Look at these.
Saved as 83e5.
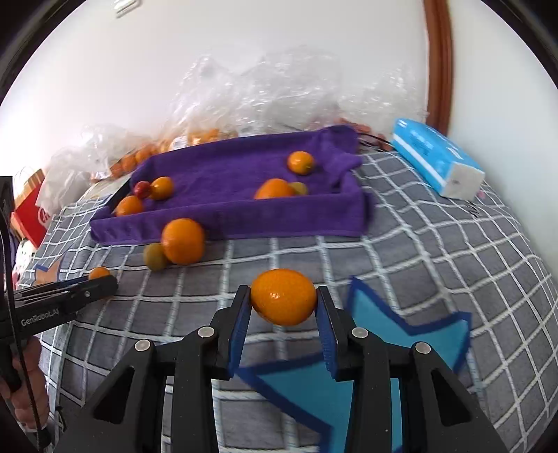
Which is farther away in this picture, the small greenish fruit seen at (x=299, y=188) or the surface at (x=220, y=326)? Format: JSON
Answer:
{"value": "small greenish fruit seen at (x=299, y=188)"}
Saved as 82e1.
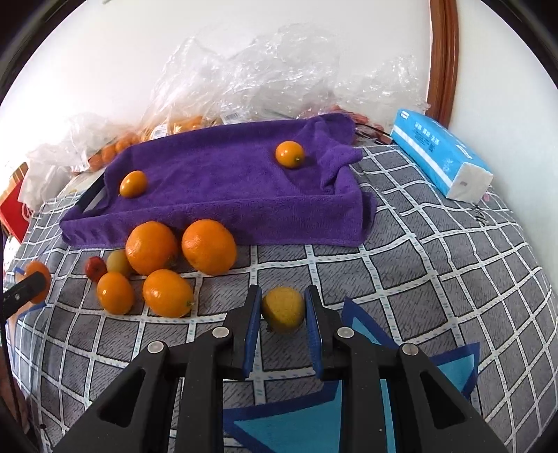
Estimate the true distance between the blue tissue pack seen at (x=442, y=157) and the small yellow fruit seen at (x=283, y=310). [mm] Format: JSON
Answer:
{"value_mm": 242}
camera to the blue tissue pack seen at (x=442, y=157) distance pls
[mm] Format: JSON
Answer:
{"value_mm": 188}
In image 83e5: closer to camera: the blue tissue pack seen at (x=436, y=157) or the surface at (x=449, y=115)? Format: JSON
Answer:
{"value": "blue tissue pack seen at (x=436, y=157)"}
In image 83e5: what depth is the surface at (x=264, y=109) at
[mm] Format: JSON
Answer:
{"value_mm": 340}
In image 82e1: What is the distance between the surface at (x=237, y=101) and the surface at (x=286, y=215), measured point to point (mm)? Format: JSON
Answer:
{"value_mm": 274}
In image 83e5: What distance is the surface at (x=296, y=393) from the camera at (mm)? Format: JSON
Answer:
{"value_mm": 97}
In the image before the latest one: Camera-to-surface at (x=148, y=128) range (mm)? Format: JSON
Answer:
{"value_mm": 443}
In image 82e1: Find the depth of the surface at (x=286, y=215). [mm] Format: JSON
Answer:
{"value_mm": 150}
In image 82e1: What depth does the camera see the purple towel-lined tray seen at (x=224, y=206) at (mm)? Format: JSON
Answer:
{"value_mm": 147}
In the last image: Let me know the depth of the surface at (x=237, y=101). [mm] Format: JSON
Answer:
{"value_mm": 302}
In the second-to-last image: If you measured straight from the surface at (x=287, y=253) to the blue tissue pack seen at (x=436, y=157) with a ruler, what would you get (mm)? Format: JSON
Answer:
{"value_mm": 230}
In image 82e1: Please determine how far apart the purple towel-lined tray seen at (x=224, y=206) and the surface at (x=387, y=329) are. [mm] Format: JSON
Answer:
{"value_mm": 137}
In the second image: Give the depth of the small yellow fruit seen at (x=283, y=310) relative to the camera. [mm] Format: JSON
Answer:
{"value_mm": 101}
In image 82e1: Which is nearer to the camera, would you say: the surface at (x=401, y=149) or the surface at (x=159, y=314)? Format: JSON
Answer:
{"value": "surface at (x=159, y=314)"}
